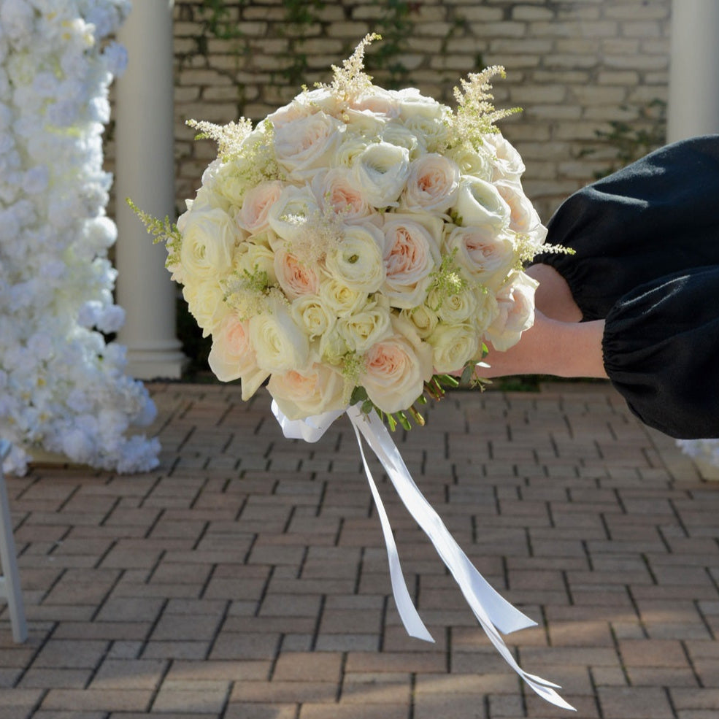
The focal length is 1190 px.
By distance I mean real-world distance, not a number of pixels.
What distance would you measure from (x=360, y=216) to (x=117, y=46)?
3.63 meters

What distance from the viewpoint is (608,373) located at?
72.4 inches

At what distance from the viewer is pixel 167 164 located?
23.5ft

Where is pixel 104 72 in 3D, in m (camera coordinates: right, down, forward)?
(-1.08, -1.21, 5.04)

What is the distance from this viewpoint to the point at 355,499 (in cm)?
514

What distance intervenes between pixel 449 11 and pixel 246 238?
7.36m

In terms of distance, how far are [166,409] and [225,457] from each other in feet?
3.55

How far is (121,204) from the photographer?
7254 mm

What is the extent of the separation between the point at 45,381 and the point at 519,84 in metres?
4.83

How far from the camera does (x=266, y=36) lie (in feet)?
28.9

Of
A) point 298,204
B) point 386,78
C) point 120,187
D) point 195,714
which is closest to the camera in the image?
point 298,204

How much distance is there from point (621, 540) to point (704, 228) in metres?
2.73

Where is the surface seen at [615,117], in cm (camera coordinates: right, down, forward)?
(187, -177, 873)

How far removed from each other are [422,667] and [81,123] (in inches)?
108

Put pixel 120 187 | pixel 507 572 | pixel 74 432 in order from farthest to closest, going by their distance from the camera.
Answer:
pixel 120 187 > pixel 74 432 > pixel 507 572

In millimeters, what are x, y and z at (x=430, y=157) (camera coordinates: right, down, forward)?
(104, -298, 1760)

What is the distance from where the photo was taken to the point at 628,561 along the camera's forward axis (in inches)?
174

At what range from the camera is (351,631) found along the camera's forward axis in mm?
3770

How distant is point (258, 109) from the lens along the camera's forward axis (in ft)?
29.4

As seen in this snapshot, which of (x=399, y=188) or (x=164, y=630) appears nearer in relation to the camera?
(x=399, y=188)

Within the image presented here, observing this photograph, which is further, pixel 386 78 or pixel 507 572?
pixel 386 78

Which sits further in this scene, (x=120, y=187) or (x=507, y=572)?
(x=120, y=187)

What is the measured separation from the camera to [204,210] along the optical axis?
5.93ft
